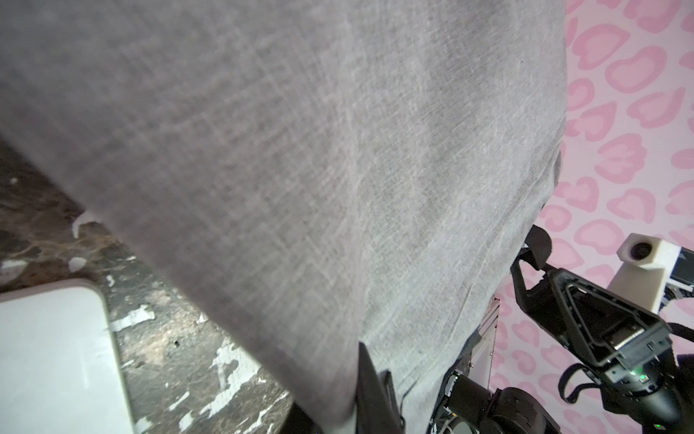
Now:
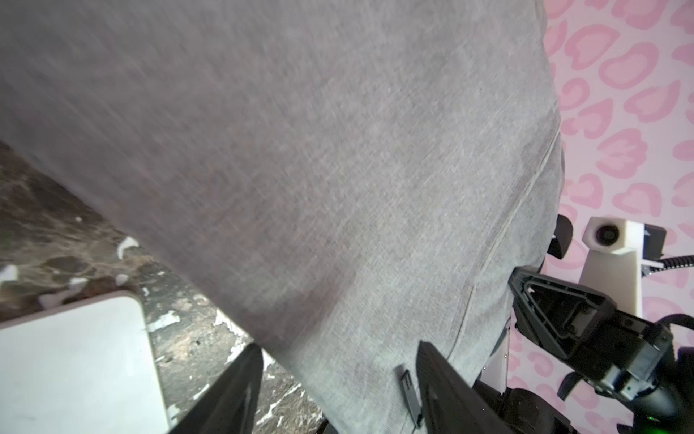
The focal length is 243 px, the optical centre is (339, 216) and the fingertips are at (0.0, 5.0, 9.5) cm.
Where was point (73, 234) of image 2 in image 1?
[6, 201]
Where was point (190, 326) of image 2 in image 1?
[168, 324]
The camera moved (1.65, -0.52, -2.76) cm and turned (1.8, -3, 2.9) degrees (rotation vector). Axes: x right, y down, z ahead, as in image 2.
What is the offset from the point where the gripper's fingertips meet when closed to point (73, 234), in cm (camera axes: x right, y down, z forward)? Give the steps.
In image 1: (6, 201)
Lens distortion: small
Corrected for the turn = (6, 201) rotated by (-1.8, 3, -2.9) degrees = (40, 225)
Disparity in x = 40 - 73 = -33 px
Pixels from centre = 40 - 339 = -299 px
Depth = (focal length * move right - pixels from centre * move ahead) / disparity = (243 * 1.65 - (-299) * (-2.76)) / (-33) = (400.95 - 825.24) / (-33) = -424.29 / (-33) = 12.9 cm
Right of the camera = (x - centre x) * depth / focal length = (73 - 339) * 12.9 / 243 = -14.1 cm
Down from the camera = (y - centre y) * depth / focal length = (234 - 216) * 12.9 / 243 = 1.0 cm
From the fingertips = (right, down, depth) - fingertips = (-14.1, 1.0, 12.9) - (0.0, 5.0, 9.5) = (-14.1, -4.0, 3.4) cm
Is that point where the fingertips would close? no
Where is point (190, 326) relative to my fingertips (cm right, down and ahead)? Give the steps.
In image 1: (168, 324)
Lens distortion: small, but non-square pixels can throw off triangulation
Depth ≈ 16.8 cm
Right of the camera ≈ -10.3 cm
Down from the camera ≈ 7.2 cm
From the fingertips = (right, down, depth) - fingertips = (-10.3, 7.2, 16.8) - (0.0, 5.0, 9.5) = (-10.3, 2.2, 7.3) cm
Is that point where the fingertips would close? no
